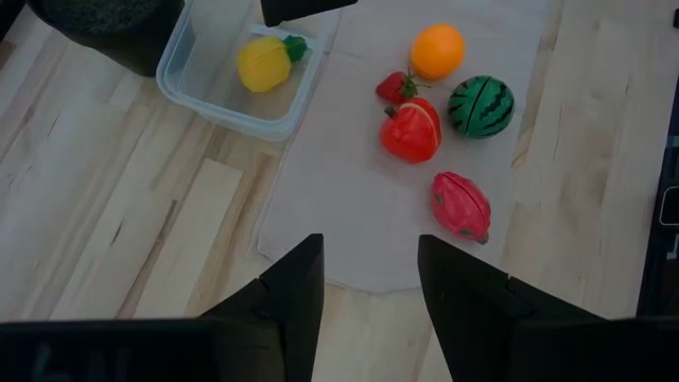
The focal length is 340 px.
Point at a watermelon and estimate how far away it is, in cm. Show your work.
Pixel: (480, 105)
Opposite edges: (448, 107), (514, 107)
Apparent span = 514 - 448 = 66 px
True span ≈ 6.0 cm
Distance = focal length × true span / apparent span = 340 × 6.0 / 66 = 30.9 cm
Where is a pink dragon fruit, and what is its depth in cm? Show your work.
Pixel: (462, 205)
Opposite edges: (430, 195), (490, 217)
Apparent span = √((490 - 430)² + (217 - 195)²) = 64 px
True span ≈ 5.8 cm
Distance = focal length × true span / apparent span = 340 × 5.8 / 64 = 30.8 cm
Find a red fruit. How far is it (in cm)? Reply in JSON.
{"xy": [413, 131], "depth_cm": 32.4}
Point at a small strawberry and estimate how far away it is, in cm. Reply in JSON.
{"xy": [395, 87], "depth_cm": 35.5}
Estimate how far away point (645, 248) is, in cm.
36.8
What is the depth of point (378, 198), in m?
0.357
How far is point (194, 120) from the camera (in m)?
0.362
